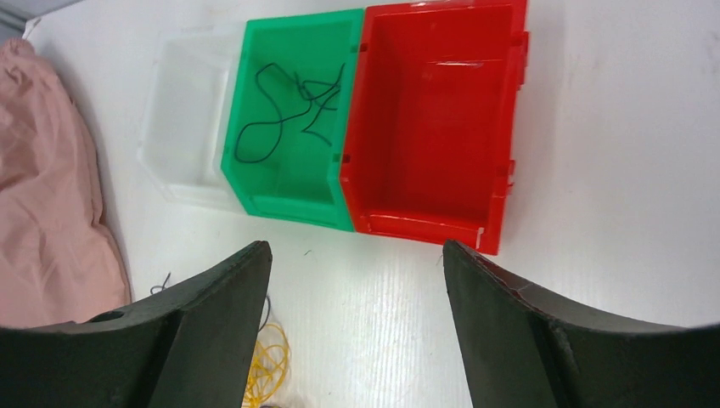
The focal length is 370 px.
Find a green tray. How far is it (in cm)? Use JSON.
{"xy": [298, 59], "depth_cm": 36.4}
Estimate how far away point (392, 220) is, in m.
0.297
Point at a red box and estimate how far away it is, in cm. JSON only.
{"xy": [426, 169], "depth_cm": 33.5}
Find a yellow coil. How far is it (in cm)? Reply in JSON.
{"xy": [271, 356], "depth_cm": 38.1}
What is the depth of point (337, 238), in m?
0.365
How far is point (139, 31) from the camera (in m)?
0.524
